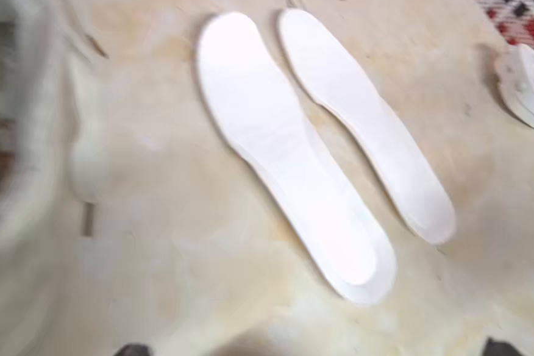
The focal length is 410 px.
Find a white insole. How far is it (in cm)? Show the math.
Pixel: (329, 72)
Endpoints: (283, 12), (452, 236)
Span in pixels = √((452 − 283)² + (236 − 12)²) = 281 px
True span ≈ 24.3 cm
Depth = focal length × true span / span in pixels = 410 × 24.3 / 281 = 35.5 cm
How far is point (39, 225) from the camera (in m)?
0.16
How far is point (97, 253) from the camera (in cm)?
22.3
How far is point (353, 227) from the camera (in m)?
0.30
